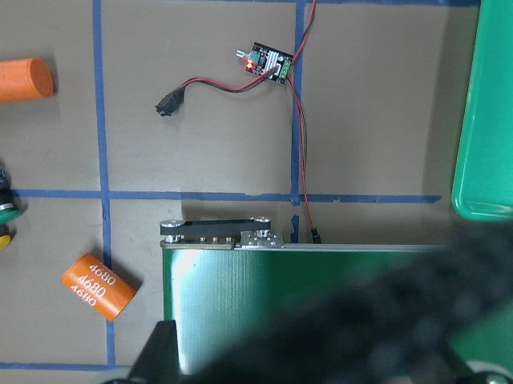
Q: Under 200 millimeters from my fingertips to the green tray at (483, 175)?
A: No
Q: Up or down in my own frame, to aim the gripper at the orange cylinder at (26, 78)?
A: up
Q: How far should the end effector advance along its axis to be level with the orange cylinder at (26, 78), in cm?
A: 28.2
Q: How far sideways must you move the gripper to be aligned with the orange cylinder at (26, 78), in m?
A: 0.279 left
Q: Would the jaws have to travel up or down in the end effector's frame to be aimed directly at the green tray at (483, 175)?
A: up
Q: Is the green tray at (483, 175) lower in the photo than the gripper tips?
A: No
